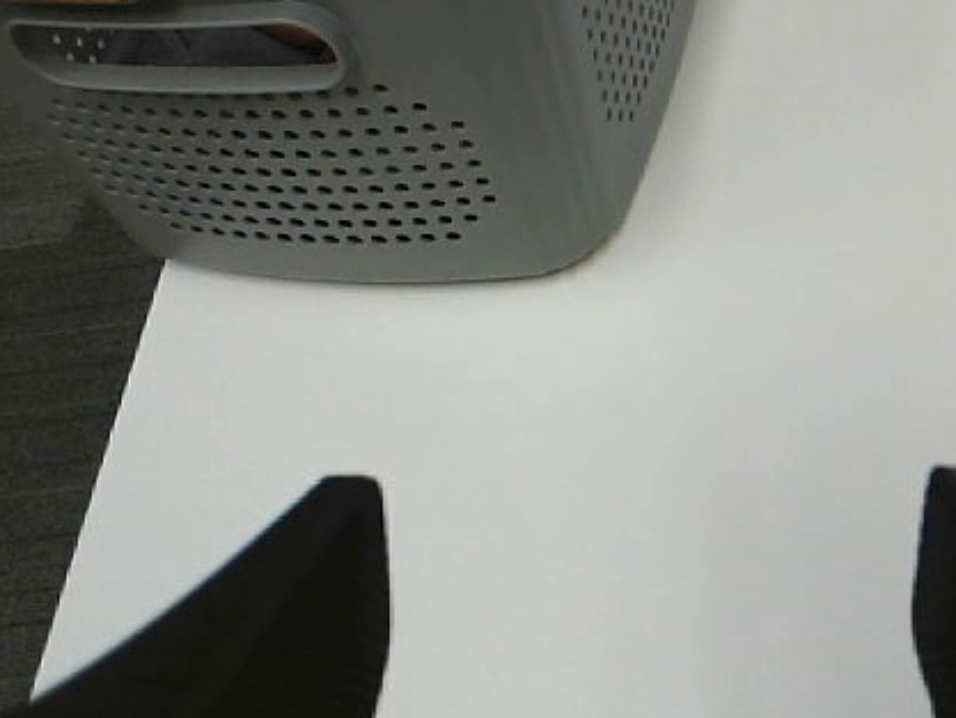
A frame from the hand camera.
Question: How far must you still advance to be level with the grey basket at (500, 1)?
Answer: 261 mm.

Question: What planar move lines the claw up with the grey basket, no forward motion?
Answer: Left by 42 mm; up by 21 mm.

